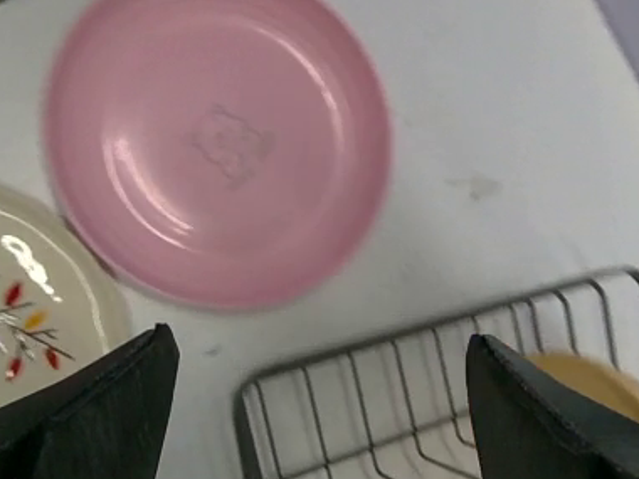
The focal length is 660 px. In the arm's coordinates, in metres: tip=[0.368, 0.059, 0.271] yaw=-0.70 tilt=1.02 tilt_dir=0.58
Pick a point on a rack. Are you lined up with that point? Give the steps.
Rack: pixel (357, 446)
Where the gripper would land if lowered straight down: (151, 323)
Gap right in the picture ≈ 0.130 m
Gap up in the picture ≈ -0.077 m
Picture right, in the arm's axes = (cos(yaw), sin(yaw)) = (cos(-0.70), sin(-0.70)) = (0.765, -0.644)
Picture up, in the arm's axes = (-sin(yaw), cos(yaw)) = (0.644, 0.765)
Move = gap right · picture right + gap up · picture up = 0.130 · (0.765, -0.644) + (-0.077) · (0.644, 0.765) = (0.050, -0.143) m
Goal = tip + move = (0.368, 0.059) + (0.050, -0.143) = (0.418, -0.084) m
Distance to move = √(0.050² + (-0.143)²) = 0.151 m
Lined up (within 0.02 m)? 0.151 ≥ 0.02, so no
